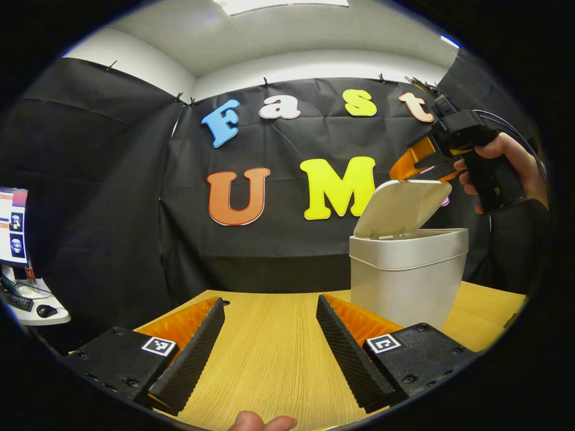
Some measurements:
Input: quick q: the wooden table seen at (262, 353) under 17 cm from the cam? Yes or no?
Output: no
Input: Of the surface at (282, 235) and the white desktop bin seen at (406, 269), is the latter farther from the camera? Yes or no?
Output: no
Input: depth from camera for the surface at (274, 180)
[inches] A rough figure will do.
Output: approx. 32 in
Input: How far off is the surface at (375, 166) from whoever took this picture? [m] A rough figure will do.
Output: approx. 0.78 m
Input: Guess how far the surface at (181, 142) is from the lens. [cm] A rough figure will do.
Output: approx. 85 cm
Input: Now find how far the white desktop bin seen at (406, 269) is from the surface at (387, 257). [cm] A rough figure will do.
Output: approx. 3 cm
